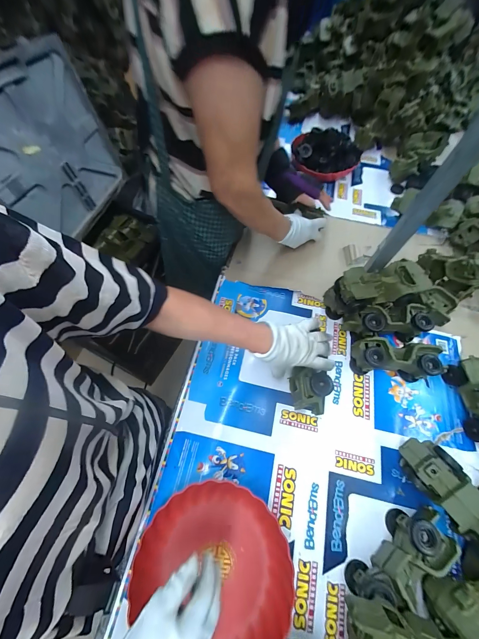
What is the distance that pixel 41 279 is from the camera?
19.4cm

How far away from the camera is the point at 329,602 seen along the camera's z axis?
0.40 meters

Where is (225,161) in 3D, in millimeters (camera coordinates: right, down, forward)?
(-21, -237, 373)

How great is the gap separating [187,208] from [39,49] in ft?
1.51

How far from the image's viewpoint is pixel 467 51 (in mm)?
1220

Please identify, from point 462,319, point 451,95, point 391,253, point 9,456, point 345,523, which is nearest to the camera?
point 9,456

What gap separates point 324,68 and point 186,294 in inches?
53.35

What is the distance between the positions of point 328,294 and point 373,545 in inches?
19.15

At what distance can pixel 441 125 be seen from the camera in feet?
2.94

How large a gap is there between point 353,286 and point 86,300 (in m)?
0.47

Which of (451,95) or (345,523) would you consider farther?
(451,95)

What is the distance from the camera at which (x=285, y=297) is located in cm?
65.5

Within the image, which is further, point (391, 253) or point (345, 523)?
point (391, 253)

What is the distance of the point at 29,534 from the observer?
0.559 ft

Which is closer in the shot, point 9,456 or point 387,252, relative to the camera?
point 9,456

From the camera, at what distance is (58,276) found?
0.20 meters

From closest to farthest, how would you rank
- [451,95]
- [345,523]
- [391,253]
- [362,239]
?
[345,523], [391,253], [362,239], [451,95]

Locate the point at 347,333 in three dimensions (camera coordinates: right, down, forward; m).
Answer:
(0.265, 0.036, 0.613)

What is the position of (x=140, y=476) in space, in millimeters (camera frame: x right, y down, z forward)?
(-143, 227, 360)

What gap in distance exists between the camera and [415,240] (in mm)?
739

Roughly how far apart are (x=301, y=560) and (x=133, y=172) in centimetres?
134.0

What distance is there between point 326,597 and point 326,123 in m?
1.39

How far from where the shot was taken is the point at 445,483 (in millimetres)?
423
